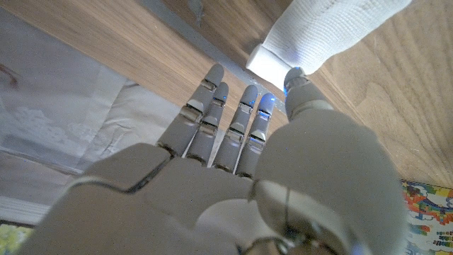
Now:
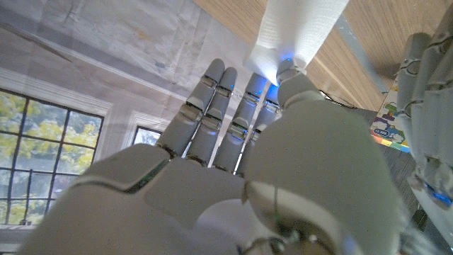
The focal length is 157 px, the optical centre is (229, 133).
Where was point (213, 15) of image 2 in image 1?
[224, 130]
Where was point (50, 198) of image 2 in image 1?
out of view
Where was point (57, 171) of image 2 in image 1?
out of view
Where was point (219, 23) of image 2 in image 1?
hidden
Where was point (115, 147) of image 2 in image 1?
out of view
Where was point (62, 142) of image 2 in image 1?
out of view
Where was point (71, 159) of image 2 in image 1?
out of view
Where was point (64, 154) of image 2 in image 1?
out of view
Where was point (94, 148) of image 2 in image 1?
out of view
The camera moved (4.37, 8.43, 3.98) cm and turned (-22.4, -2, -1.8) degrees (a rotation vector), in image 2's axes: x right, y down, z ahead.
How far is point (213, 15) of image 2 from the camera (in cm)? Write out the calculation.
In image 1: (224, 130)
Lens distortion: small, but non-square pixels can throw off triangulation
Depth ~ 38.9 cm
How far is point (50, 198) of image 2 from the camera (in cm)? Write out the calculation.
In image 1: out of view, so can't triangulate
Depth ~ 34.1 cm
